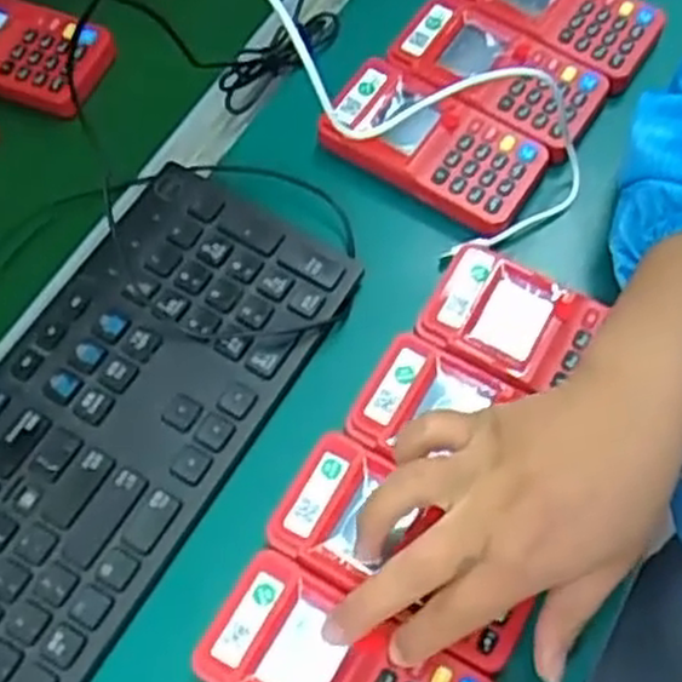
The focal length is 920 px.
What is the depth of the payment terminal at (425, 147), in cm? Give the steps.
Edges: (338, 93), (527, 199)
True span ≈ 12.2 cm
Span in the image = √((527 − 338)² + (199 − 93)²) = 217 px
Distance from the camera = focal length × true span ÷ span in the image = 920 × 12.2 ÷ 217 = 51.7 cm
